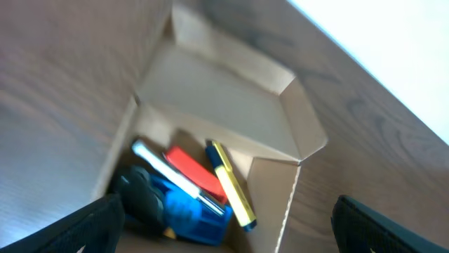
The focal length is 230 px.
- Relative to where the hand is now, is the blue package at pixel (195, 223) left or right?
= left
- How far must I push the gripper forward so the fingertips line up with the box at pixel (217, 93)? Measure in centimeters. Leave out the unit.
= 19.0
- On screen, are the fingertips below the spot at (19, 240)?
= no
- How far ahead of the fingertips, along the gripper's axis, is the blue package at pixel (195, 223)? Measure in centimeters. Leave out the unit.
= 13.0
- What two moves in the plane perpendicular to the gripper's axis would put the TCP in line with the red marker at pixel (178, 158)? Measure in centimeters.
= left: 5.5 / down: 7.7
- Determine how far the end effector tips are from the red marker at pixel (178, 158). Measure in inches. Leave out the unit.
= 7.0
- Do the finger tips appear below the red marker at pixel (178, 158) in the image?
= yes
